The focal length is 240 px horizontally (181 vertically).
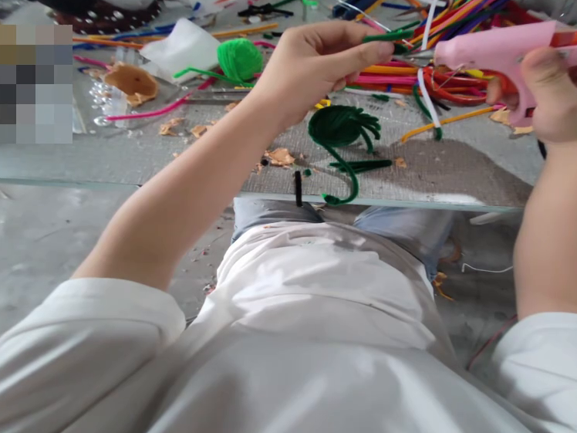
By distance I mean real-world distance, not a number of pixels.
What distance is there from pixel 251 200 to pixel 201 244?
0.76 meters

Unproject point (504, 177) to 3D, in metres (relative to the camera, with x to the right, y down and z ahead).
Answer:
(0.250, -0.059, 0.241)

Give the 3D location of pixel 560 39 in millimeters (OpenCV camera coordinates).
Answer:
(171, -148, 113)

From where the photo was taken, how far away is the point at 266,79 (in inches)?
7.38

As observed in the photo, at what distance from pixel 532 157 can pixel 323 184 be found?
0.860 ft

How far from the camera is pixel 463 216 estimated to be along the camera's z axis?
1.10 meters

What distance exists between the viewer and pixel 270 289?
350mm

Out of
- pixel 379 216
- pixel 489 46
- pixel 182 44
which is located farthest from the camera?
pixel 379 216

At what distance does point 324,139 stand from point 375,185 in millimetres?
86

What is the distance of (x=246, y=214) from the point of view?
1.802ft

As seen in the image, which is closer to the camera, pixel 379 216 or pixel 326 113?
pixel 326 113

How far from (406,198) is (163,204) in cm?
23.2

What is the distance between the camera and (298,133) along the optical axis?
292 millimetres

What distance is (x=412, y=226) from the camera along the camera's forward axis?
0.48 metres

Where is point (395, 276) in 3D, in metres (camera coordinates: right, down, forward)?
(0.163, 0.119, 0.364)

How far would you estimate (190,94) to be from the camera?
322 mm

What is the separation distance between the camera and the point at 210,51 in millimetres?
328

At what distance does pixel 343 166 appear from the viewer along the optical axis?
0.818 feet

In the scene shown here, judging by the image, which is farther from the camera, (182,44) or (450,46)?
(182,44)

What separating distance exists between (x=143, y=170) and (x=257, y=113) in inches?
6.92

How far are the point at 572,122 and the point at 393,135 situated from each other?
16.3 cm

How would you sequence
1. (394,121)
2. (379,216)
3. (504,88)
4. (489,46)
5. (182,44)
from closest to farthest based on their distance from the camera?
1. (489,46)
2. (504,88)
3. (394,121)
4. (182,44)
5. (379,216)
